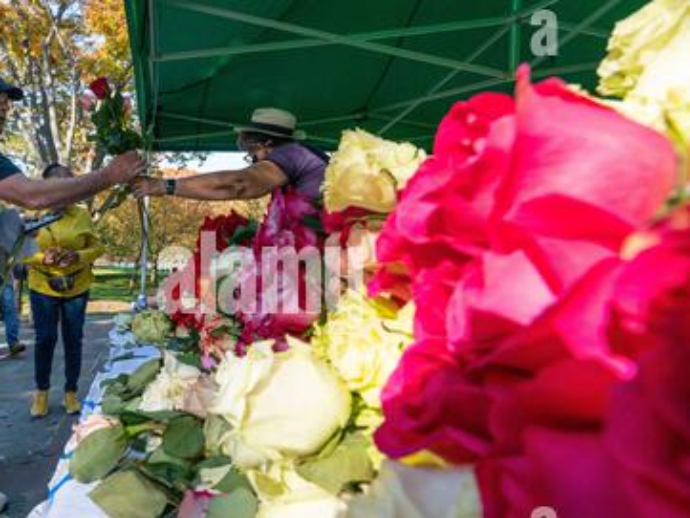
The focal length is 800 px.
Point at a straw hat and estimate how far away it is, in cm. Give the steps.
Position in the image: (272, 123)
Endpoints: (236, 127), (304, 134)
Span in pixels = sqrt((304 - 236)^2 + (134 - 127)^2) = 68 px
True span: about 27.0 cm
Distance = focal length * true span / span in pixels = 800 * 27.0 / 68 = 317.6 cm
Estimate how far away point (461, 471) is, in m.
1.051
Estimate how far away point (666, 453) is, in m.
0.898
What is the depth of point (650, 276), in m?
0.899
